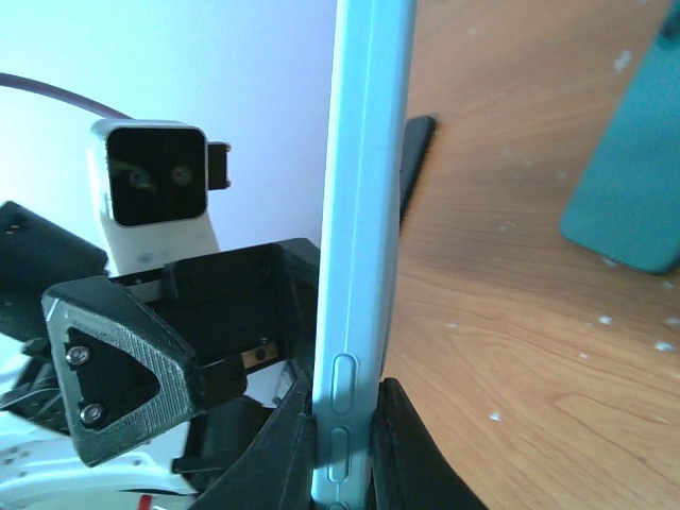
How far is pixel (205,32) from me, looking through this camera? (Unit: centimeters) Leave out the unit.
62.2
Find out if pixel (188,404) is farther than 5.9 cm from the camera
Yes
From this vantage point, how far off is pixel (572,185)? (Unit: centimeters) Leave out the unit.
24.9
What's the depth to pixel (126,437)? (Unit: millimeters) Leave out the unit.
132
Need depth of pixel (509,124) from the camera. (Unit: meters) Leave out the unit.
0.323
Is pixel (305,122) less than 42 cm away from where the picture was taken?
No
